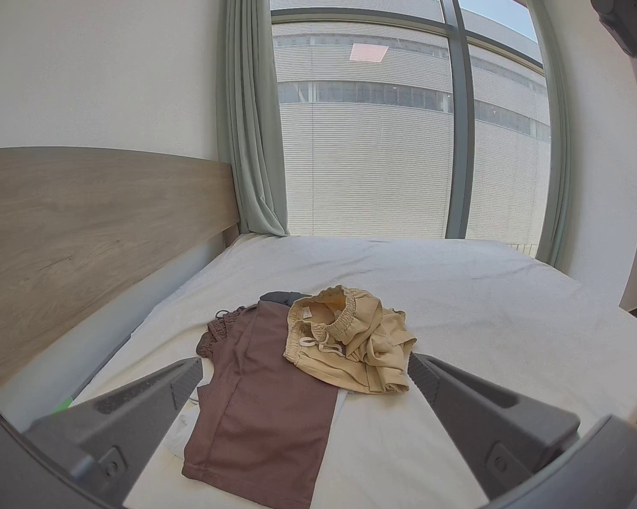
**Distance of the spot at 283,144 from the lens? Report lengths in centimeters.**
I'd say 137.0 centimeters.

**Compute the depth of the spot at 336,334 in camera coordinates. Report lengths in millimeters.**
Somewhere near 423 millimeters.

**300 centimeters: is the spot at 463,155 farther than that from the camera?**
Nope

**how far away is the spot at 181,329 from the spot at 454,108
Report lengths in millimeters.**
About 2085 millimeters, straight-line.

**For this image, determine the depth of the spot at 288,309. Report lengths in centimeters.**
Its depth is about 55.4 centimeters.

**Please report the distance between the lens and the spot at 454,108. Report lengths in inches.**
That's 52.9 inches.

